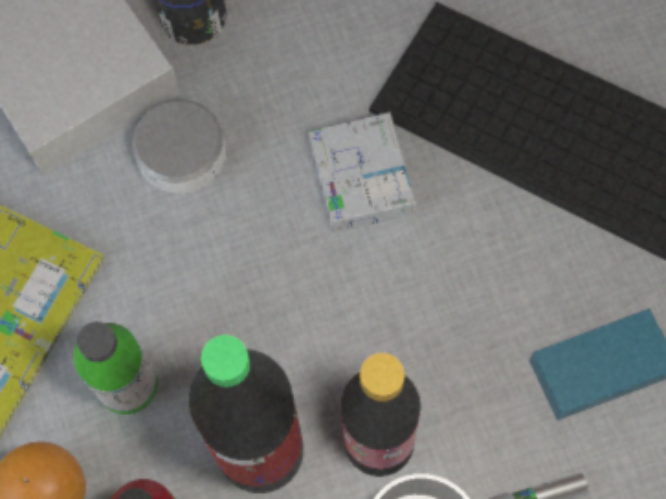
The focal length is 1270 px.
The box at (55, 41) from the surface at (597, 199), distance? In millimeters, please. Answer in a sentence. The 3D distance between the box at (55, 41) and the surface at (597, 199) comes to 518 millimeters.
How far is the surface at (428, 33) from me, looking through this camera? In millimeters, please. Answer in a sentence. The surface at (428, 33) is at a depth of 1214 millimeters.
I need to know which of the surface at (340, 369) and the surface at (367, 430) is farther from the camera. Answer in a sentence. Checking the surface at (340, 369) against the surface at (367, 430), the farther from the camera turns out to be the surface at (340, 369).
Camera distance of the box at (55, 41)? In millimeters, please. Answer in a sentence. The photo places the box at (55, 41) at a depth of 1178 millimeters.
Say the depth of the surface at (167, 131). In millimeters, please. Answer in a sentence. The camera depth at the surface at (167, 131) is 1166 millimeters.
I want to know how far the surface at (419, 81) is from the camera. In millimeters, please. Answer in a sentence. The distance between the lens and the surface at (419, 81) is 1197 millimeters.
